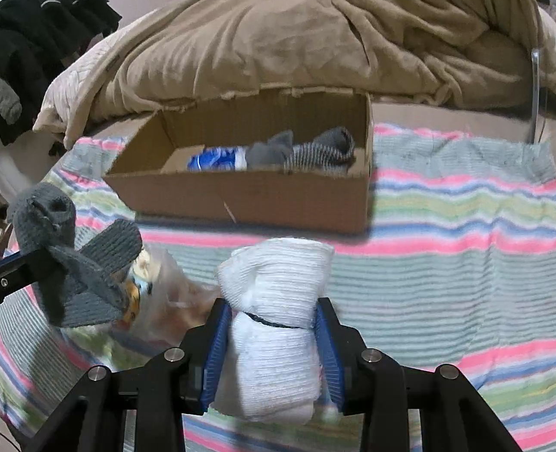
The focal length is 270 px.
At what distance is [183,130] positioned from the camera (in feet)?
1.013

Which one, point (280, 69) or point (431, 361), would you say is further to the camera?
point (280, 69)

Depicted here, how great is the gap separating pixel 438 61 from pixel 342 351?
1.465 ft

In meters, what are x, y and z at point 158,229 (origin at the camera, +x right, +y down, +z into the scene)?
(-0.126, 0.002, 0.261)

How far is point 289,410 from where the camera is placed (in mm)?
92

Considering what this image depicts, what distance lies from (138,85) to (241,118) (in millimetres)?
387

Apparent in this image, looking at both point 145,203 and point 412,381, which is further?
point 145,203

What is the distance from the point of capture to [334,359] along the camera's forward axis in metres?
0.076

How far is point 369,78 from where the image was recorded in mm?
357

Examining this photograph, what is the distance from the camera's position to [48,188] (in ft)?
0.426

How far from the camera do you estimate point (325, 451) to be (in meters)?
0.126

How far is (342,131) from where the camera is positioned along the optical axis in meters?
0.235

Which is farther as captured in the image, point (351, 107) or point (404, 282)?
point (351, 107)

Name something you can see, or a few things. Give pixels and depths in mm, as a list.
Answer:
- white rolled sock (276, 298): 106 mm

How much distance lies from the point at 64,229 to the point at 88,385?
112 millimetres

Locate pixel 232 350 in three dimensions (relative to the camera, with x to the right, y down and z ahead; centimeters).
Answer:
(-1.9, 5.3, 10.2)

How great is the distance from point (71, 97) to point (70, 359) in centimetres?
66.0

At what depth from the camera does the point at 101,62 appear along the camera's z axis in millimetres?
458
